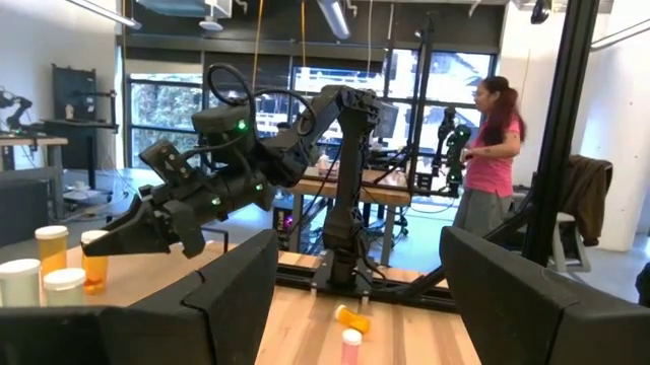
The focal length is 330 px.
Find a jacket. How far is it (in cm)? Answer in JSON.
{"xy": [587, 172], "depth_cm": 218.0}
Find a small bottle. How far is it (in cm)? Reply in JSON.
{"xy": [352, 319], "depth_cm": 58.9}
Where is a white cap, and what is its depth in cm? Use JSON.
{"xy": [64, 279], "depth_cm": 25.8}
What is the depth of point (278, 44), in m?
4.25
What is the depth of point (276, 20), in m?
4.23
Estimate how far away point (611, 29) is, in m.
3.48
